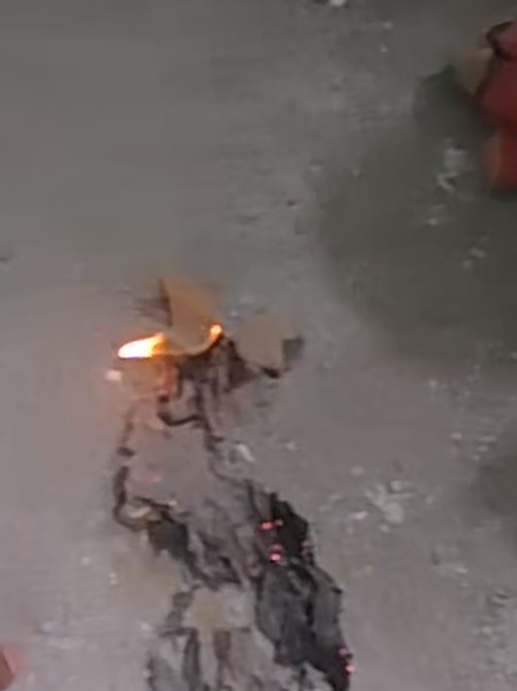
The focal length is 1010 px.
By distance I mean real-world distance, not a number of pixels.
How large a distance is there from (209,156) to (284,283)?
12.1cm

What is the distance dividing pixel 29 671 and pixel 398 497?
20.6cm

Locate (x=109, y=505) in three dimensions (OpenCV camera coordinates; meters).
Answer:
(-0.077, 0.082, 0.516)

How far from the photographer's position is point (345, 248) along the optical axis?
2.132ft

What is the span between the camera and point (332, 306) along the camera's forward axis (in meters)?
0.616

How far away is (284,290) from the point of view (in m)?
0.623

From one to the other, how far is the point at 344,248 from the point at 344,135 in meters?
0.106

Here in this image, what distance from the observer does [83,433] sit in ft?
1.809

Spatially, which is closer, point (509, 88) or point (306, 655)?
point (306, 655)

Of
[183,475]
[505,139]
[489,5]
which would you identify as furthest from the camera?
[489,5]

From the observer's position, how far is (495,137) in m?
0.668

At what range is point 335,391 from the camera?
0.570m

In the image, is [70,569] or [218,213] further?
[218,213]

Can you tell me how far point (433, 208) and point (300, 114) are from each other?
123 mm

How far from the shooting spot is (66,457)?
0.540 metres

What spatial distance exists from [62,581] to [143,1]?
1.849 feet

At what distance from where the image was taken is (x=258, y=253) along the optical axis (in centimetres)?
64.3

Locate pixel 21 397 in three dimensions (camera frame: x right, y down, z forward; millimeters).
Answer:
(-131, 29, 564)

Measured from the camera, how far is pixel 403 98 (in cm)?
74.2

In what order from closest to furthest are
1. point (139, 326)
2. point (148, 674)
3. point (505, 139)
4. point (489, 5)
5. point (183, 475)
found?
point (148, 674)
point (183, 475)
point (139, 326)
point (505, 139)
point (489, 5)

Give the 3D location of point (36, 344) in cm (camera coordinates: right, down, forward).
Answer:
(-12.7, 0.1, 58.9)

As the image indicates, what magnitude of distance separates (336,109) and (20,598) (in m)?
0.418
